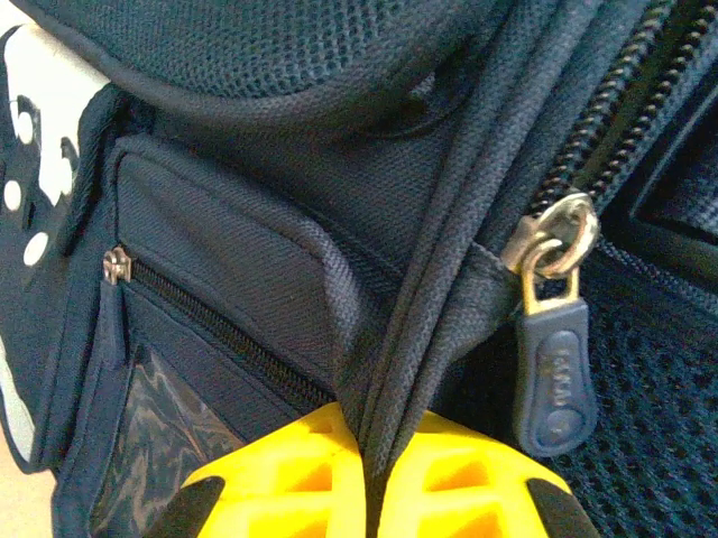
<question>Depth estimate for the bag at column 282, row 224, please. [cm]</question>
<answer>9.2</answer>
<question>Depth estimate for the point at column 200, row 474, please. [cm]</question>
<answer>6.5</answer>
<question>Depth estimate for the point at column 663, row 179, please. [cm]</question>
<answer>7.0</answer>
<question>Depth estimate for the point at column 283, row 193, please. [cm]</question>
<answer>9.8</answer>
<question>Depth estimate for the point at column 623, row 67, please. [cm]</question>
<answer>6.4</answer>
